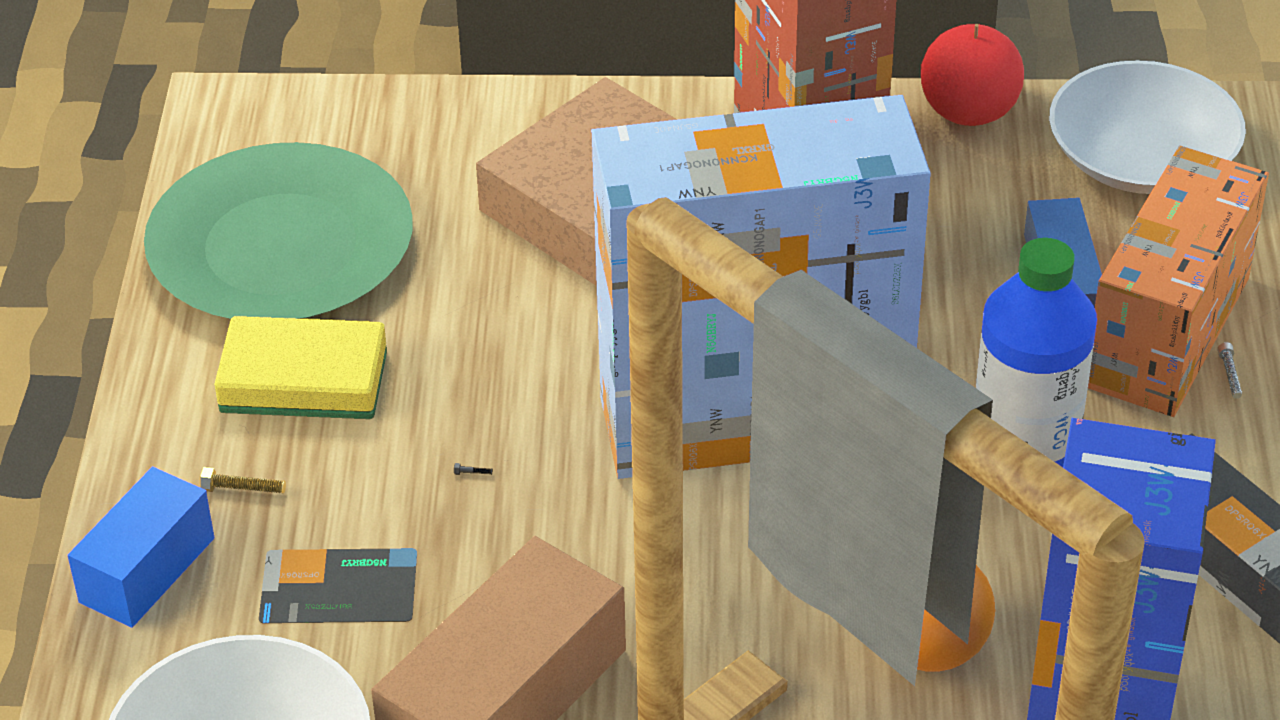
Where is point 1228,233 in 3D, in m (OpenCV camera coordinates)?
(0.347, -0.075, 1.642)

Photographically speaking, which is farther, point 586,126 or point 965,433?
point 586,126

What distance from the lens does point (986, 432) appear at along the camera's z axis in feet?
3.63

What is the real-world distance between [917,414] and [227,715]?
1.741 ft

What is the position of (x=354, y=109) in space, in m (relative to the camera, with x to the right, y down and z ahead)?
(-0.192, -0.168, 1.874)

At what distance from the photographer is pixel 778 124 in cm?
152.8

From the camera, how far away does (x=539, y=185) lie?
1.75m

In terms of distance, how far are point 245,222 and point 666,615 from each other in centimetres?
53.0

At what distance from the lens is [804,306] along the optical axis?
115.4 centimetres

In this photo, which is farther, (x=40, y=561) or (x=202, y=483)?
(x=40, y=561)

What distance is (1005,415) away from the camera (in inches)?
62.63

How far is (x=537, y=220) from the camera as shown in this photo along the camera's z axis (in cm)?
175.4

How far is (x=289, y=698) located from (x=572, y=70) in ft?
5.61

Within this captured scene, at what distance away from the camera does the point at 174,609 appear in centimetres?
156.3

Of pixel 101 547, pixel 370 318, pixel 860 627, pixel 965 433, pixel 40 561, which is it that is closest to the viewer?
pixel 965 433

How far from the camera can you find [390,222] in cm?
177.3

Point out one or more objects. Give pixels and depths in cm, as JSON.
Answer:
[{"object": "bowl", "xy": [1142, 121], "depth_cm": 184.7}, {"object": "box", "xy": [1175, 279], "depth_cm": 161.5}]

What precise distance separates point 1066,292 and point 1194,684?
225 mm
